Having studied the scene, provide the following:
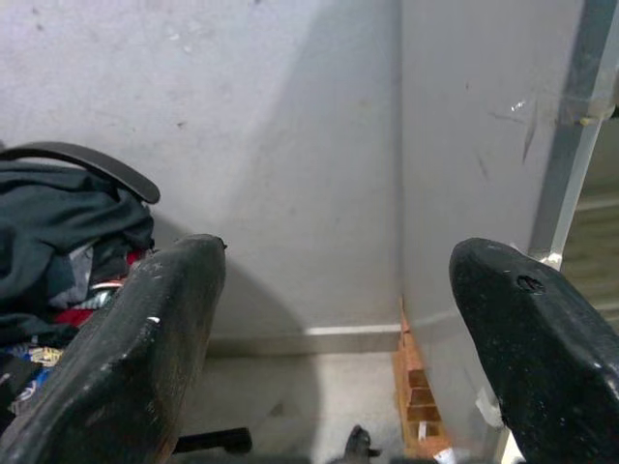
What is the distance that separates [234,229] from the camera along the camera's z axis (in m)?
0.848

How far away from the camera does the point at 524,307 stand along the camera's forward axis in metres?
0.071

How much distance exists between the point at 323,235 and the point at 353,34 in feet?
1.288

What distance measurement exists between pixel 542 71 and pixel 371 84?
44.3cm

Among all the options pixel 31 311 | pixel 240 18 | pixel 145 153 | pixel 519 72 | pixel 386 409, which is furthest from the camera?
pixel 386 409

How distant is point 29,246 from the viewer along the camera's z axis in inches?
20.57

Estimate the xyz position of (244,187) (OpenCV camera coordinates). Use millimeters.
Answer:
(-133, -95, 793)

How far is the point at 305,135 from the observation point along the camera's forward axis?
725 millimetres

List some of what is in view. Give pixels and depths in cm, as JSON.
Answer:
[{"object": "fridge", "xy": [484, 144], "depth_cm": 34.4}]

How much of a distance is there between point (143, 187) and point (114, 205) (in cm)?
6.2

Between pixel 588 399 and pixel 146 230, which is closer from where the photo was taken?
pixel 588 399

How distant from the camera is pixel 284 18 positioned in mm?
617

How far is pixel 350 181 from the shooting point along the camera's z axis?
0.774 meters

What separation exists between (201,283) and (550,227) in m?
0.291

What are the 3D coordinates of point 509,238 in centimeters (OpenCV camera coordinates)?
(16.3, 0.3, 32.1)

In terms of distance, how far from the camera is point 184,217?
839mm

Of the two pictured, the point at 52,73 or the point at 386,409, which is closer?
the point at 52,73

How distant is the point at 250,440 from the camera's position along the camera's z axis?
845 millimetres
